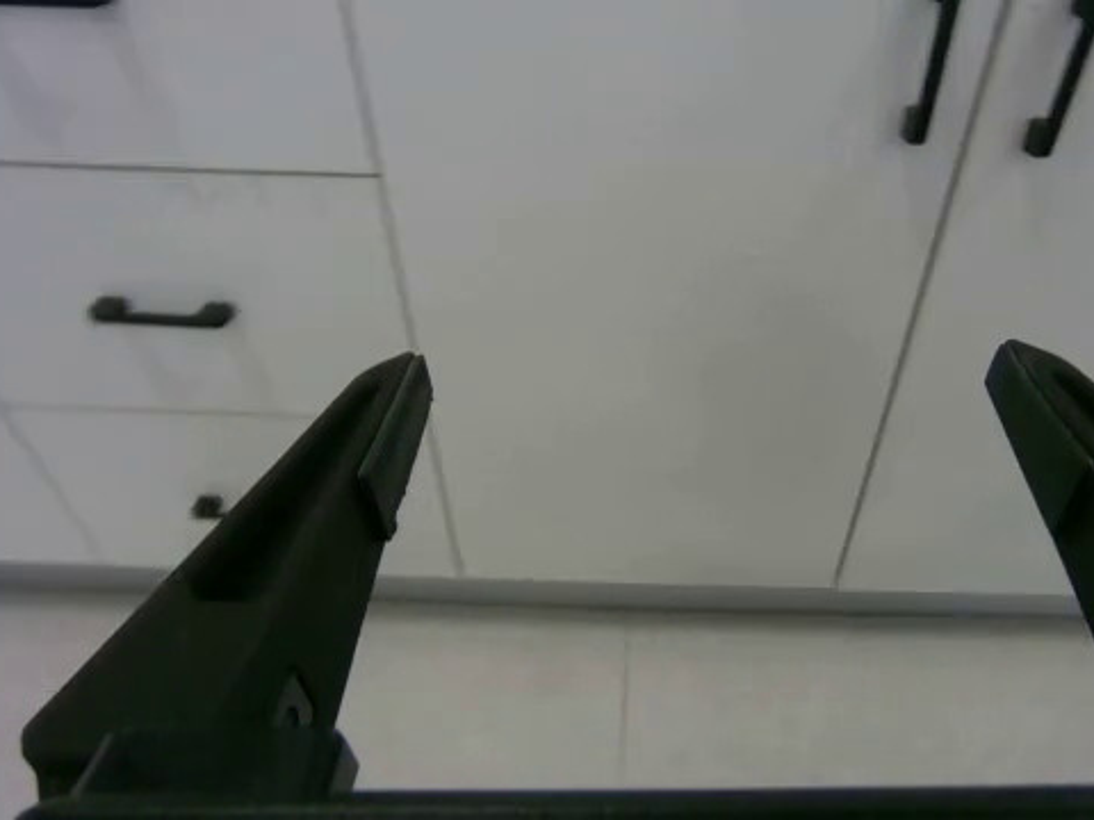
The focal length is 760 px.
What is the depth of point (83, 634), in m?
0.838
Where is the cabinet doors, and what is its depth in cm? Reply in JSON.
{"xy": [641, 297], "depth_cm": 58.0}
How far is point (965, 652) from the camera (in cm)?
86.4
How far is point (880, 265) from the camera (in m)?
0.564
